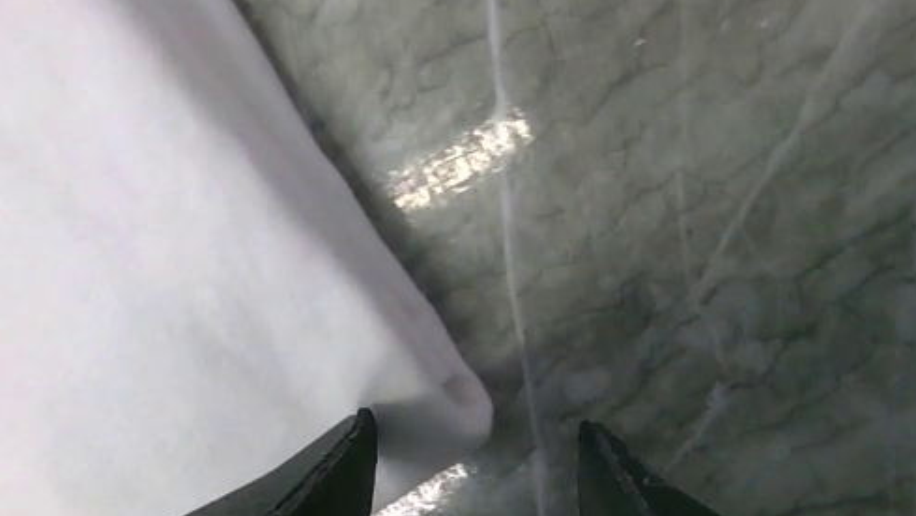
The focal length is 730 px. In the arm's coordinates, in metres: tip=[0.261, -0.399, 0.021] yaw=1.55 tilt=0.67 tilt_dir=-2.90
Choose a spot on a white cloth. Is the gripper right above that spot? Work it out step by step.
White cloth: pixel (156, 292)
Going straight down, the gripper lands at: (474, 435)
Offset right in the image ≈ -0.062 m
Offset up in the image ≈ 0.029 m
Image right, in the arm's axes = (cos(yaw), sin(yaw)) = (cos(1.55), sin(1.55)) = (0.021, 1.000)
Image up, in the arm's axes = (-sin(yaw), cos(yaw)) = (-1.000, 0.021)
Move = offset right · image right + offset up · image up = -0.062 · (0.021, 1.000) + 0.029 · (-1.000, 0.021) = (-0.030, -0.061) m
Goal = tip + move = (0.261, -0.399) + (-0.030, -0.061) = (0.231, -0.460) m
Length of the move = √((-0.030)² + (-0.061)²) = 0.068 m
Lined up (within 0.02 m)? 0.068 ≥ 0.02, so no
